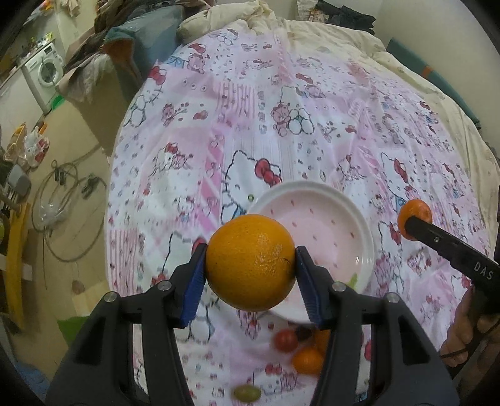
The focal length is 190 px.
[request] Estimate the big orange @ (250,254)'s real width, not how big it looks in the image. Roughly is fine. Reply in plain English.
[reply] The true width of the big orange @ (250,254) is 49 mm.
